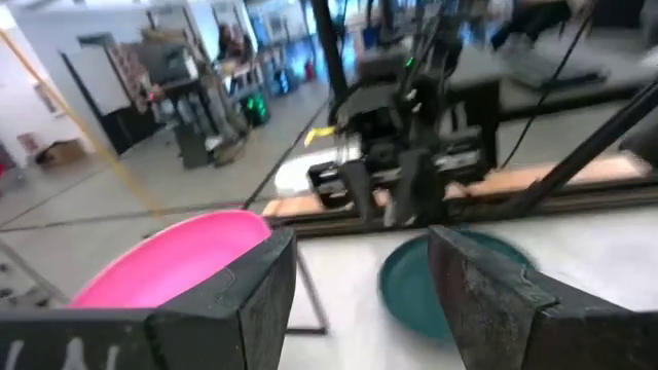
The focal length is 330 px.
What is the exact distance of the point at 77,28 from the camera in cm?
483.9

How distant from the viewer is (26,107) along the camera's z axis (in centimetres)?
518.8

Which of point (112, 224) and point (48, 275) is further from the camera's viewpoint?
point (112, 224)

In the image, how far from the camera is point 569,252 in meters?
0.45

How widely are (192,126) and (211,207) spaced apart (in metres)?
1.29

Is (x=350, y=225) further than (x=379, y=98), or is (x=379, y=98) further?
(x=350, y=225)

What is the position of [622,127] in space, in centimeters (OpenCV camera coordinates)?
(39.1, -8.1, 44.3)

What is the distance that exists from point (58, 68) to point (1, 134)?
1.49 metres

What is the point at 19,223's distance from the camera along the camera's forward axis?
3.72 metres

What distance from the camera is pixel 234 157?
380.6cm

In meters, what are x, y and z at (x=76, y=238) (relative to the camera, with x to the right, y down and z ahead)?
(-2.312, 0.460, 2.983)

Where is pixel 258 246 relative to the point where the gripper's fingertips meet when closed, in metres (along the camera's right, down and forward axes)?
(-0.030, -0.003, -0.019)

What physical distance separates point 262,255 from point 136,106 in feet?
20.22

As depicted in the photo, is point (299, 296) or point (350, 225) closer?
point (299, 296)

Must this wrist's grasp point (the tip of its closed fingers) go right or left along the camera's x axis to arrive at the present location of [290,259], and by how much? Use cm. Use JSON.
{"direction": "left", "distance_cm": 2.2}

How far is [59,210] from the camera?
3727 mm

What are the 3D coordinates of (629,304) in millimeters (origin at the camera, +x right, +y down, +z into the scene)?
(329, 129, 364)

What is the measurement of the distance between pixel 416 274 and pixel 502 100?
0.59 metres

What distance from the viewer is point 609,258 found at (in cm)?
42.2

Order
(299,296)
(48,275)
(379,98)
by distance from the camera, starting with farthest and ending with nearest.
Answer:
(48,275), (299,296), (379,98)

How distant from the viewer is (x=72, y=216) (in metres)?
3.45

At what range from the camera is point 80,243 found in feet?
9.41

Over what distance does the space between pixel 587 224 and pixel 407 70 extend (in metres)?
0.36

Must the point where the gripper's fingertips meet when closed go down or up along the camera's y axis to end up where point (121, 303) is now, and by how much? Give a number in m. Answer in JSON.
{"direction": "down", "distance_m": 0.089}

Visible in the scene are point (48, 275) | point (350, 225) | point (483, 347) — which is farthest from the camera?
point (48, 275)

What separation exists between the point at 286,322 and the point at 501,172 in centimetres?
66.6

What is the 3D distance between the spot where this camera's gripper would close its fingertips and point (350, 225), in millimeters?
510
